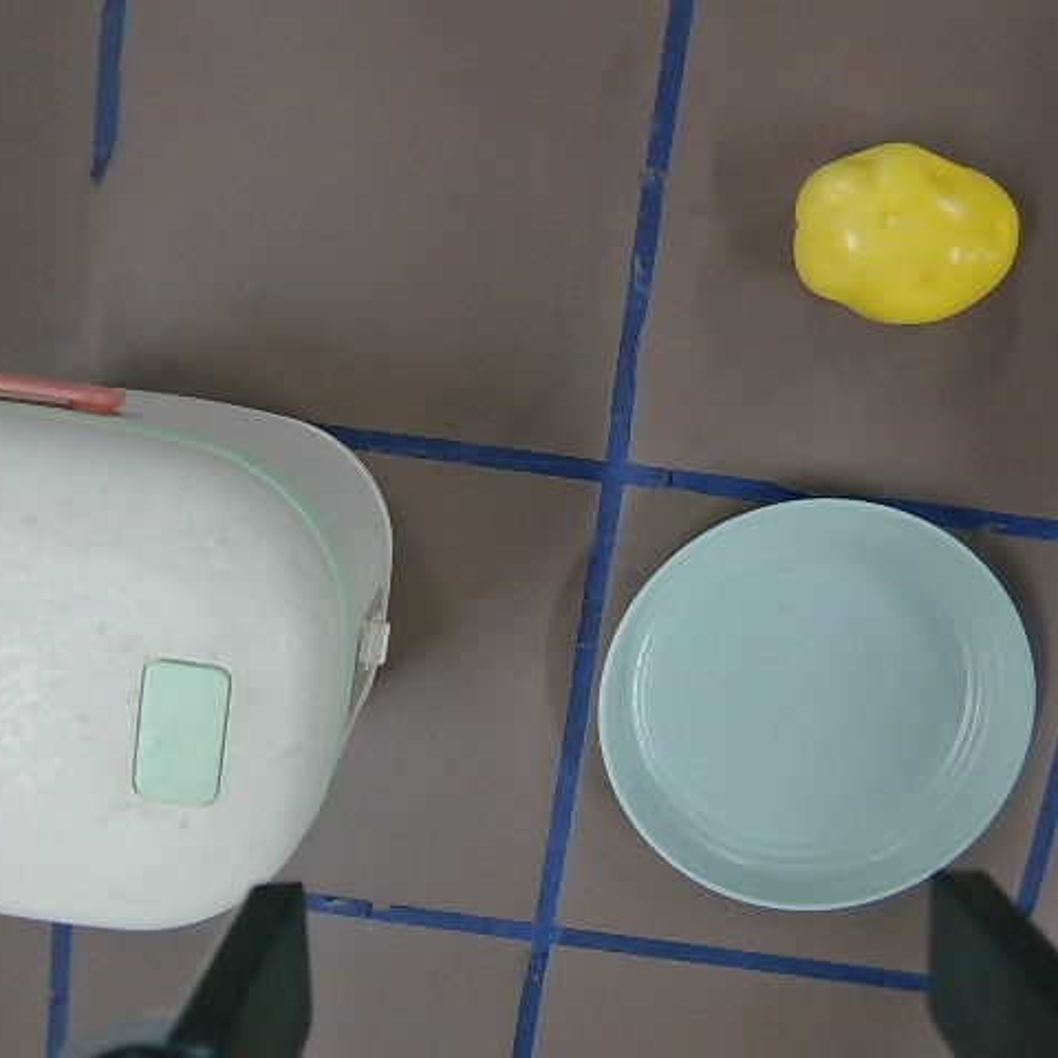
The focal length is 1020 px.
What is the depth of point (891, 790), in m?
0.496
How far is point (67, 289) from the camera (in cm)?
46.6
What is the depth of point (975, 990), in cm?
13.2
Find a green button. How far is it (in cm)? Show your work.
Location: (181, 695)
Edge pixels: (139, 727), (224, 737)
Apparent span = sqrt((224 - 139)**2 + (737 - 727)**2) = 86 px
Actual span ~ 2.6 cm
Depth = focal length * actual span / apparent span = 1020 * 2.6 / 86 = 30.8 cm
